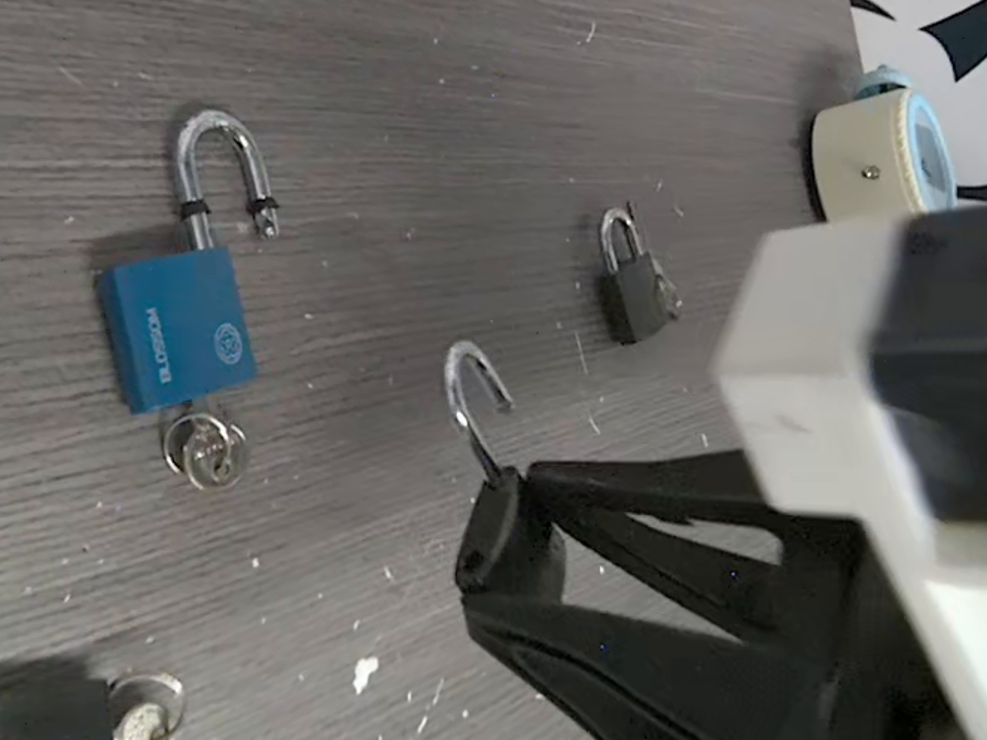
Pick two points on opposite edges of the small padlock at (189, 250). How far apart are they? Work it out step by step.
Real size ≈ 8.2 cm
Endpoints: (165, 408), (212, 109)
Apparent size = √((212 − 165)² + (408 − 109)²) = 303 px
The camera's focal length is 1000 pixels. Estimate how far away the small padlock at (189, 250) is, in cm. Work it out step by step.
Depth = focal length × real size ÷ apparent size = 1000 × 8.2 ÷ 303 = 27.1 cm
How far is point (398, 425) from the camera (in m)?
0.319
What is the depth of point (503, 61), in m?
0.394
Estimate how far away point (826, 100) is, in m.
0.612
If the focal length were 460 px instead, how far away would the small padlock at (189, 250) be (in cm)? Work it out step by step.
Depth = focal length × real size ÷ apparent size = 460 × 8.2 ÷ 303 = 12.4 cm
